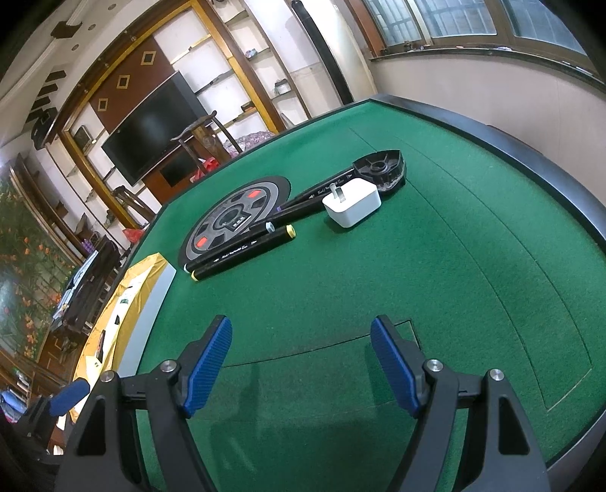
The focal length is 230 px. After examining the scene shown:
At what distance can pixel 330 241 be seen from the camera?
0.223 m

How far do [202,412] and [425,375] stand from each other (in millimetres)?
173

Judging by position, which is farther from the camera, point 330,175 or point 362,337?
point 330,175

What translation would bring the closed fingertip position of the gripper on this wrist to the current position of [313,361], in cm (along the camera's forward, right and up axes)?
(1.7, 0.7, -3.6)

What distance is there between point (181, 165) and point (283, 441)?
264.0 cm

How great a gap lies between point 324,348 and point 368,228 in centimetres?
11.9

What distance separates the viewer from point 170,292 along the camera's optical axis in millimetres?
301

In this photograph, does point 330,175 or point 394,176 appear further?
point 330,175

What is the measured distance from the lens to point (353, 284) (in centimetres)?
17.7

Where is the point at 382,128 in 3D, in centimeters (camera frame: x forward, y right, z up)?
(37.7, 15.5, 24.1)

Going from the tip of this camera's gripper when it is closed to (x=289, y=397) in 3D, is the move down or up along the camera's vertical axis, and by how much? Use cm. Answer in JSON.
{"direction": "down", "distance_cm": 5.9}

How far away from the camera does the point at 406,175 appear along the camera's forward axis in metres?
0.241

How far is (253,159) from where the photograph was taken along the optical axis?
59.0 cm

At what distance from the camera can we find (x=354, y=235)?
21.3cm

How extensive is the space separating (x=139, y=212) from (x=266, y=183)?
4.278ft

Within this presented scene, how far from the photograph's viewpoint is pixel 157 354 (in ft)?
0.714

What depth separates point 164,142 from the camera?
1.861 metres

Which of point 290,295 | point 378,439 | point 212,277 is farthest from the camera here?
point 212,277

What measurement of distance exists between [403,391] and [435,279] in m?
0.105

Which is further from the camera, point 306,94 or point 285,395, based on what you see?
point 306,94

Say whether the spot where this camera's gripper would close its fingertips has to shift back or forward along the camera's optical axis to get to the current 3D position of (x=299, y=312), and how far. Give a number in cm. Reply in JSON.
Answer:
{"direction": "forward", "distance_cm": 5.2}

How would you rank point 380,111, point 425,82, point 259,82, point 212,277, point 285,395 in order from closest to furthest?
point 285,395 < point 212,277 < point 380,111 < point 425,82 < point 259,82

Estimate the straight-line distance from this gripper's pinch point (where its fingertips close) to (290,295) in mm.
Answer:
70

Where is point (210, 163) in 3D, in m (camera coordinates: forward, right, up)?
(1.917, -0.848, 0.840)

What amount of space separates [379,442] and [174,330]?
24.2cm

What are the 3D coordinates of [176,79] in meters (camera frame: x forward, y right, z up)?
(1.457, -1.159, 1.623)

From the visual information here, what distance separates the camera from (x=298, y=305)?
0.187 metres
